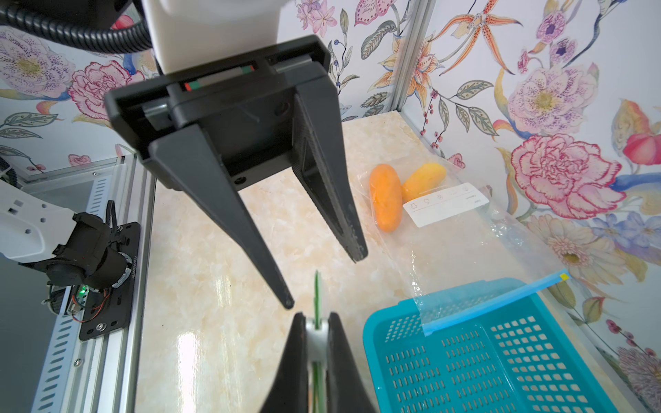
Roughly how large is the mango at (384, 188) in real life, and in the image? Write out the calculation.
Actual span: about 14.5 cm
Endpoints: (382, 164), (390, 232)
Span in pixels = sqrt((390 - 382)^2 + (232 - 164)^2) = 68 px
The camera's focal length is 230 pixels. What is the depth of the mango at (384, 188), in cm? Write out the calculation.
Depth = focal length * actual span / span in pixels = 230 * 14.5 / 68 = 49.0 cm
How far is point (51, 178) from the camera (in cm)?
56.5
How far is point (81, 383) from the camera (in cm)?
35.0
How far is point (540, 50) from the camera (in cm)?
37.4
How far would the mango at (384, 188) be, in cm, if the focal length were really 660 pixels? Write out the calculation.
Depth = focal length * actual span / span in pixels = 660 * 14.5 / 68 = 140.7 cm
